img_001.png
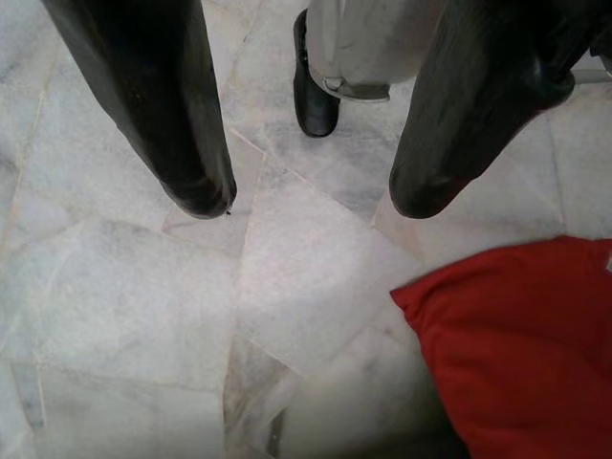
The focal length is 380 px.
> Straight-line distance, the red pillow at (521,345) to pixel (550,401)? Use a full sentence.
The direct distance between the red pillow at (521,345) and pixel (550,401) works out to 8.9 cm.
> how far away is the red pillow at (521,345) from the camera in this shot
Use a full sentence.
The red pillow at (521,345) is at a depth of 50.9 cm.
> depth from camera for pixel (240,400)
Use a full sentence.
The estimated depth of pixel (240,400) from the camera is 69.4 cm.
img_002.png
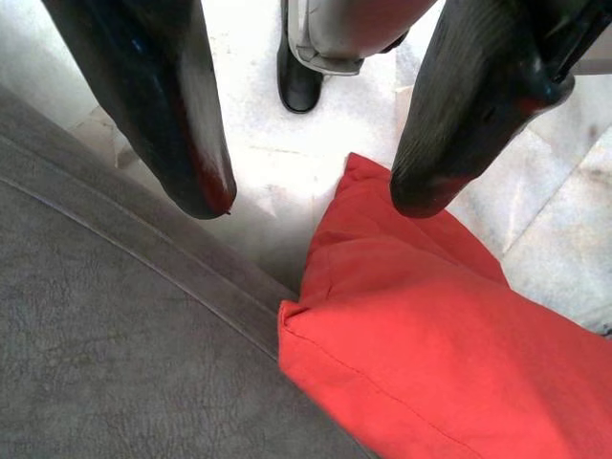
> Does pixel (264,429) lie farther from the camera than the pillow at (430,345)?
yes
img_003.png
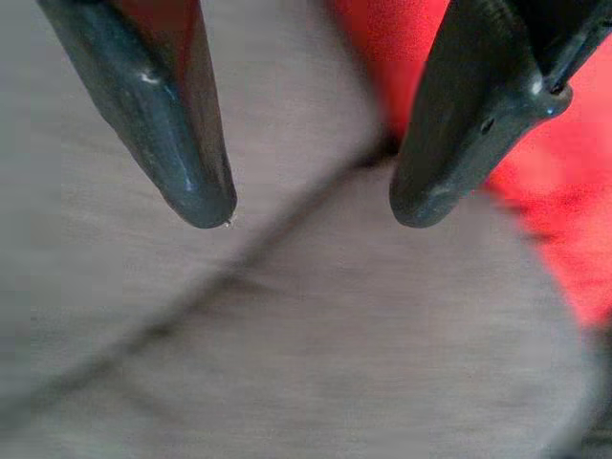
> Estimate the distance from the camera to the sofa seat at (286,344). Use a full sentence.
Along the camera's viewing axis, the sofa seat at (286,344) is 23.3 cm out.
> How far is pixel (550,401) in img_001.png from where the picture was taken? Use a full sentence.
In camera coordinates, pixel (550,401) in img_001.png has a depth of 43.0 cm.
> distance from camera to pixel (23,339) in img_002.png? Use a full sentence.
In camera coordinates, pixel (23,339) in img_002.png has a depth of 21.1 cm.
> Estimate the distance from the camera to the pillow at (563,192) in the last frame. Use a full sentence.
The distance from the camera to the pillow at (563,192) in the last frame is 23.0 cm.
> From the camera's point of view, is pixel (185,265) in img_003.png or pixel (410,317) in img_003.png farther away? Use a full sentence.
Of pixel (410,317) in img_003.png and pixel (185,265) in img_003.png, the one sitting further away is pixel (185,265) in img_003.png.
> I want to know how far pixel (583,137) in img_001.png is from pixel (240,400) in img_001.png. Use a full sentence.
The direct distance between pixel (583,137) in img_001.png and pixel (240,400) in img_001.png works out to 77.8 cm.
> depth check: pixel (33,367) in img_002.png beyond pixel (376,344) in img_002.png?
yes
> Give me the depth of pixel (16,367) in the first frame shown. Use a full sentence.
Measured from the camera, pixel (16,367) in the first frame shown is 66.8 cm away.
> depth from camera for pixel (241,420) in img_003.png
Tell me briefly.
The camera depth at pixel (241,420) in img_003.png is 24.3 cm.
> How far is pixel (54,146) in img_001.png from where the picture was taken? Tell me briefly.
The depth of pixel (54,146) in img_001.png is 61.5 cm.
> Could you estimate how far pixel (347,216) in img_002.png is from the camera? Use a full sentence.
From the look of it, pixel (347,216) in img_002.png is 48.7 cm from the camera.
